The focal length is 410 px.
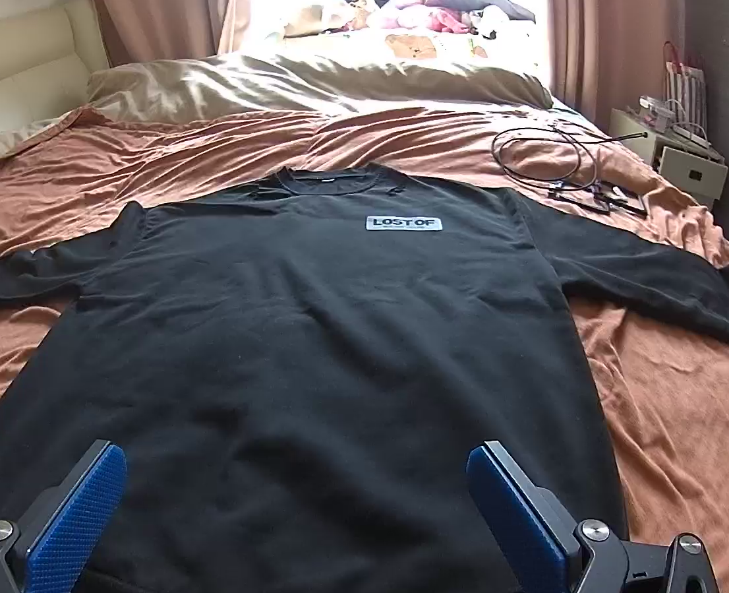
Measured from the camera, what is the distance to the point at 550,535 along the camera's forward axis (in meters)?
0.07

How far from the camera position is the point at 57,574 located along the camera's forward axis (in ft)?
0.17

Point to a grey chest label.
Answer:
(403, 223)

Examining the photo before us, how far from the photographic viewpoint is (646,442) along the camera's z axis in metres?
0.28

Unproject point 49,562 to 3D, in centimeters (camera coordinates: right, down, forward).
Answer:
(-6.1, 5.3, 5.2)

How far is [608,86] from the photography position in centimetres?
136.0

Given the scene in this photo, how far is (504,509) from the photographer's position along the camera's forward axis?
91mm

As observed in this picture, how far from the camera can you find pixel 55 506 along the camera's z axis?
6.4cm

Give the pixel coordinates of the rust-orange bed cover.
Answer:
[697,429]

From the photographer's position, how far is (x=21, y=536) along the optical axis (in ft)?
0.17

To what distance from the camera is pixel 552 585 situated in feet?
0.21
